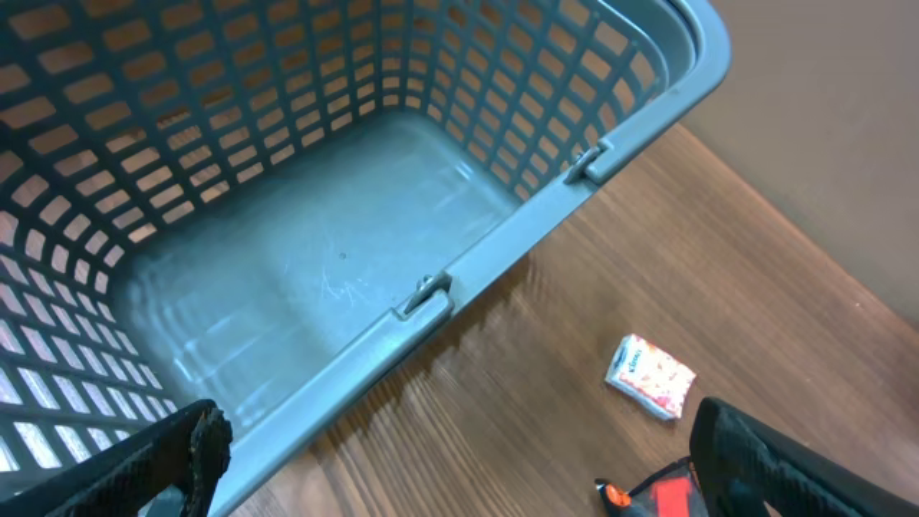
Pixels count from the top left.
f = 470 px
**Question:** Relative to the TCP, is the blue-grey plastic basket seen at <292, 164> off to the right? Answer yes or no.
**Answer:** no

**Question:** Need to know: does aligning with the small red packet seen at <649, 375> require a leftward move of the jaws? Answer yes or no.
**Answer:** no

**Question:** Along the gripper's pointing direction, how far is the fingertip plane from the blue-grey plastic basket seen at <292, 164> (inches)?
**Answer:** I'd say 15.5 inches.

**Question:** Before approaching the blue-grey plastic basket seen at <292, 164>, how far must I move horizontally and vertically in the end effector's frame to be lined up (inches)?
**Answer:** It's 6.7 inches left and 1.9 inches down.

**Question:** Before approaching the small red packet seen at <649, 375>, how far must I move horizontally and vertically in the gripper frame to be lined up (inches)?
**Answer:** It's 7.0 inches right and 8.5 inches down.

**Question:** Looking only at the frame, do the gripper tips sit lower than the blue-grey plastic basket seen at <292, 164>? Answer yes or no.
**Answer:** Yes.

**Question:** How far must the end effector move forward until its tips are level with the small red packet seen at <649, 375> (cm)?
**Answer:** That'd be 27.3 centimetres.

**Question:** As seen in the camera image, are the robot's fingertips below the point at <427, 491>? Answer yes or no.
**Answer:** No.

